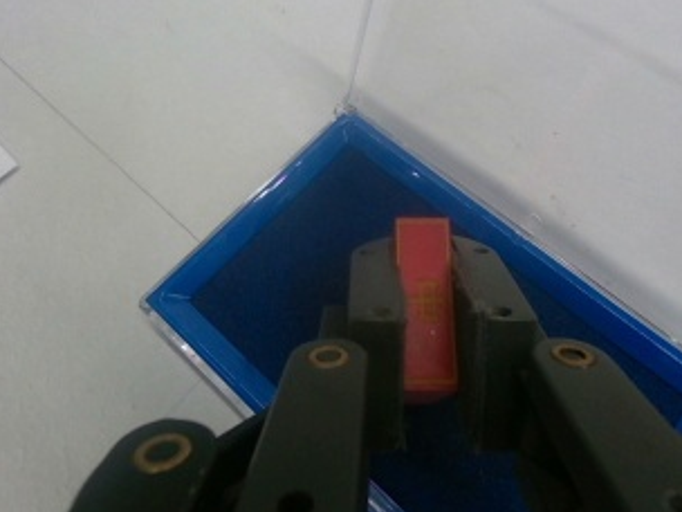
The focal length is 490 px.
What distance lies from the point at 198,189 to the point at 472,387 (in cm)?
12.1

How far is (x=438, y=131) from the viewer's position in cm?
16.7

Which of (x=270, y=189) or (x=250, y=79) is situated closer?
(x=270, y=189)

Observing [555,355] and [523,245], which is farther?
[523,245]

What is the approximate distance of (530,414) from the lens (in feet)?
0.232

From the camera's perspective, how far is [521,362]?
2.90 inches

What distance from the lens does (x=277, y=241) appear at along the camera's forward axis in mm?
141

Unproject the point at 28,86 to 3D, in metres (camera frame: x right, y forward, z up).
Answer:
(-0.117, 0.191, 0.064)

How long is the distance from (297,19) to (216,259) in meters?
0.109

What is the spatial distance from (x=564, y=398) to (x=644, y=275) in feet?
0.350

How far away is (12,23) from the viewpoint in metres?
0.203

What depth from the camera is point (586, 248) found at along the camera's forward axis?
148 millimetres

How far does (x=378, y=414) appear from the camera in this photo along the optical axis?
0.079 meters

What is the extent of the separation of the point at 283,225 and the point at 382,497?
0.076 metres

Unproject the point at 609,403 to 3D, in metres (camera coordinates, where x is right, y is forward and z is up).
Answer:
(0.033, 0.058, -0.018)

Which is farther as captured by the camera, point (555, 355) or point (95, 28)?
point (95, 28)

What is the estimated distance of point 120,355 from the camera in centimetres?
15.0
